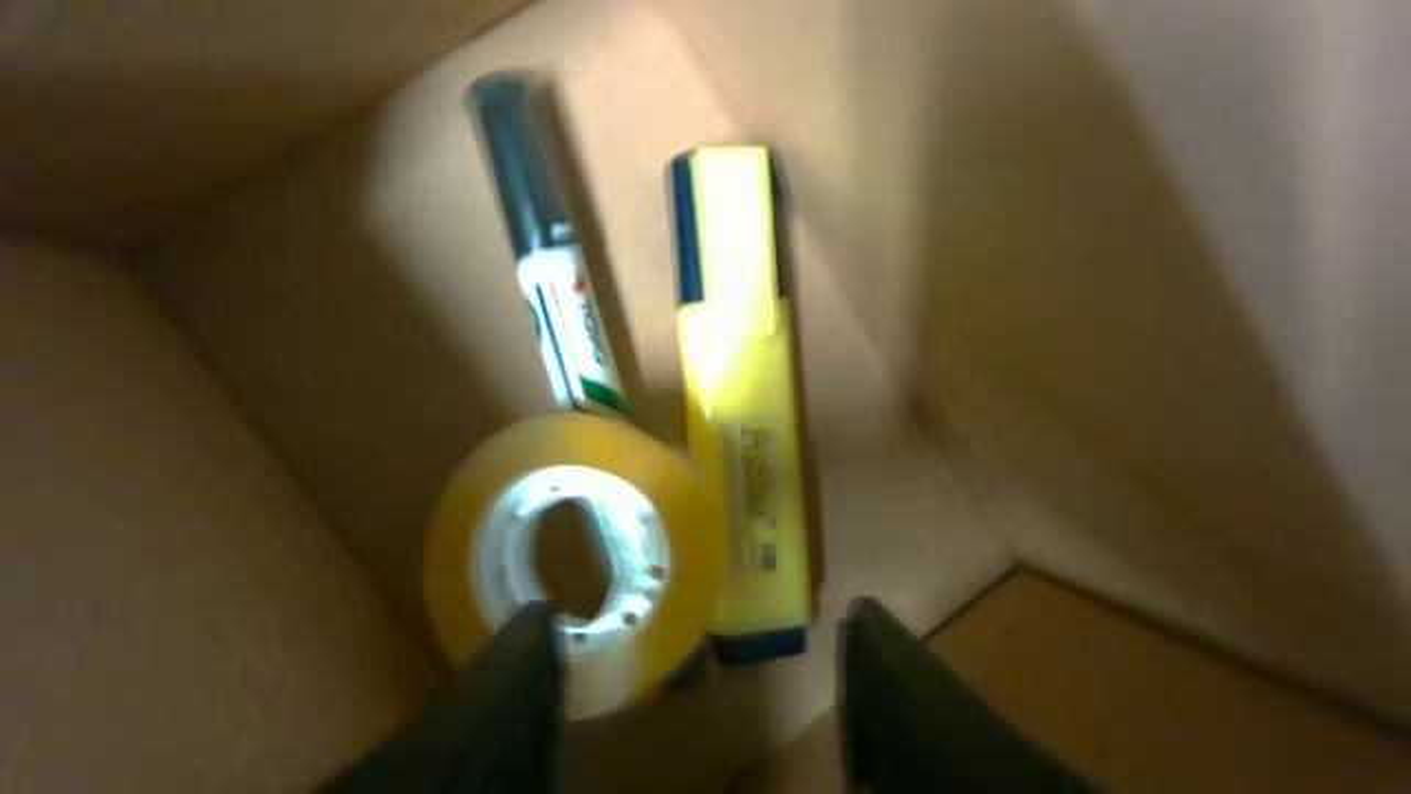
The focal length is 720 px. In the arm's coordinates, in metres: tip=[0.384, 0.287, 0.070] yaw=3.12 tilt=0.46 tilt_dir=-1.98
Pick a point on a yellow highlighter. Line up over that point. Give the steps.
Yellow highlighter: pixel (733, 320)
Spot straight below the gripper: (659, 577)
Offset right in the image ≈ 0.019 m
Offset up in the image ≈ 0.050 m
Image right, in the arm's axes = (cos(yaw), sin(yaw)) = (cos(3.12), sin(3.12)) = (-1.000, 0.022)
Image up, in the arm's axes = (-sin(yaw), cos(yaw)) = (-0.022, -1.000)
Move = offset right × image right + offset up × image up = 0.019 × (-1.000, 0.022) + 0.050 × (-0.022, -1.000) = (-0.020, -0.050) m
Target = tip + move = (0.384, 0.287) + (-0.020, -0.050) = (0.364, 0.237) m
Distance to move = √((-0.020)² + (-0.050)²) = 0.054 m
Lined up before the move (within 0.02 m)? 0.054 ≥ 0.02, so no
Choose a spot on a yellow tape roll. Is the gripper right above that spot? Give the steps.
Yellow tape roll: pixel (569, 455)
Spot straight below the gripper: (659, 577)
Offset right in the image ≈ -0.016 m
Offset up in the image ≈ 0.023 m
Image right, in the arm's axes = (cos(yaw), sin(yaw)) = (cos(3.12), sin(3.12)) = (-1.000, 0.022)
Image up, in the arm's axes = (-sin(yaw), cos(yaw)) = (-0.022, -1.000)
Move = offset right × image right + offset up × image up = -0.016 × (-1.000, 0.022) + 0.023 × (-0.022, -1.000) = (0.015, -0.023) m
Target = tip + move = (0.384, 0.287) + (0.015, -0.023) = (0.399, 0.264) m
Distance to move = √(0.015² + (-0.023)²) = 0.027 m
Lined up (within 0.02 m)? 0.027 ≥ 0.02, so no
